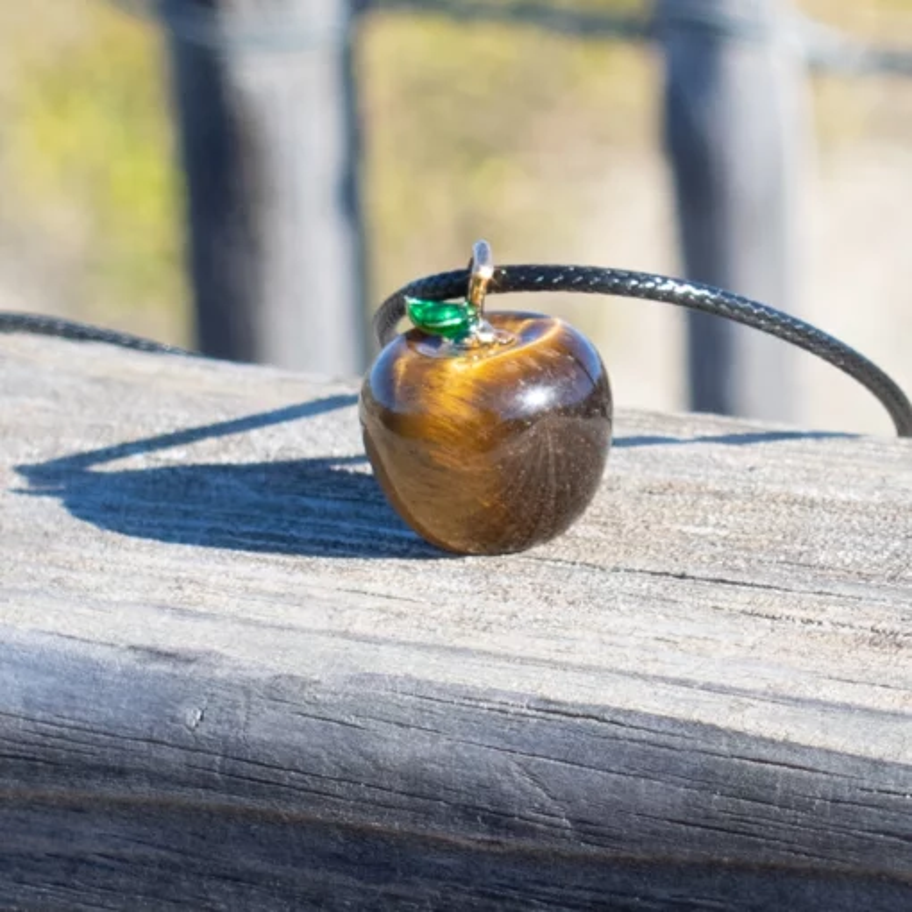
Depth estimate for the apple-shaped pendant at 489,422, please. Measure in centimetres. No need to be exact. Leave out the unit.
21
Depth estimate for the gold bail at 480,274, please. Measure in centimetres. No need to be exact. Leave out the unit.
22
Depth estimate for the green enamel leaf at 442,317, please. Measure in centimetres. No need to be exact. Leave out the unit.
22
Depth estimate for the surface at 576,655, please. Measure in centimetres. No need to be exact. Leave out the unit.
20
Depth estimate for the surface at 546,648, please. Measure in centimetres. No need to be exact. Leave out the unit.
20
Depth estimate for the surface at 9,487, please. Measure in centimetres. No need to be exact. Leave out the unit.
24
